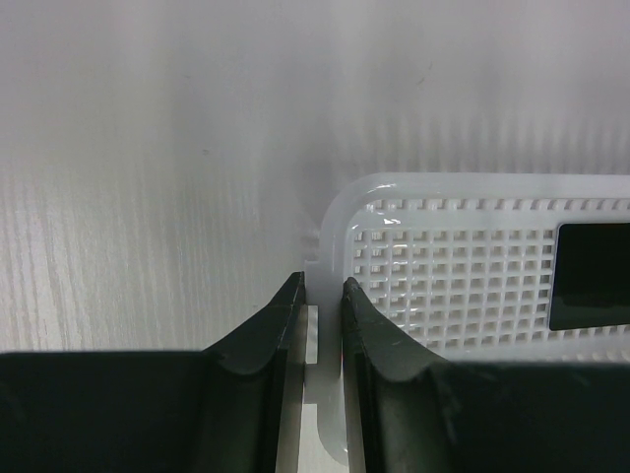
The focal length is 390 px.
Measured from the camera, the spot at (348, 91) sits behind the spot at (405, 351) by 7.6 cm.
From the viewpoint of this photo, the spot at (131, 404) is 3.1 cm away.
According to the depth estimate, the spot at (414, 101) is 16.1 cm from the camera.
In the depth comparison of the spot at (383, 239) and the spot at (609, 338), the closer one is the spot at (383, 239).
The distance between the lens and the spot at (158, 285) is 15.2 cm.
